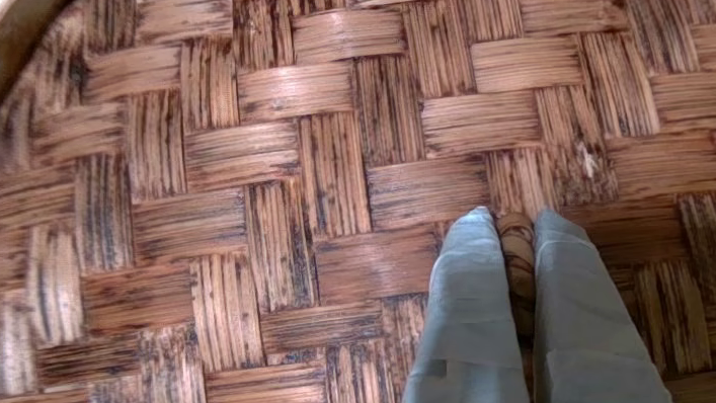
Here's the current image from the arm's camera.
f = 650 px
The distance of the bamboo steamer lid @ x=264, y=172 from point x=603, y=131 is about 7.4 centimeters.
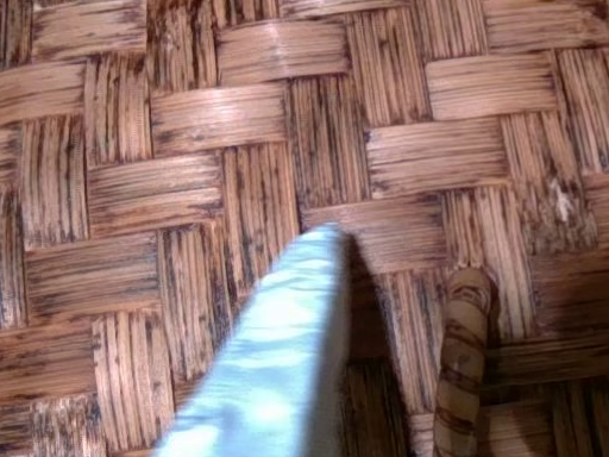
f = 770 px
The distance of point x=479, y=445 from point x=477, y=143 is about 5.6 centimeters.
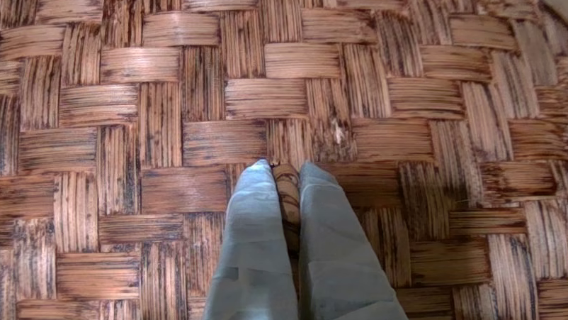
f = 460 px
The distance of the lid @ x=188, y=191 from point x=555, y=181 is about 12.3 centimeters.
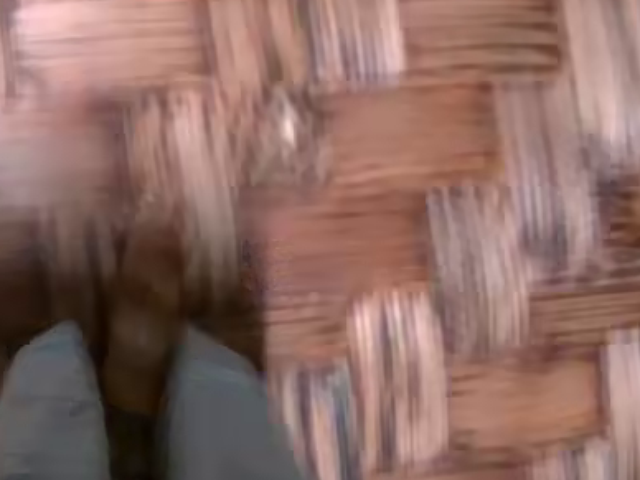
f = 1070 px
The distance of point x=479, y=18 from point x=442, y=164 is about 2.1 centimeters.
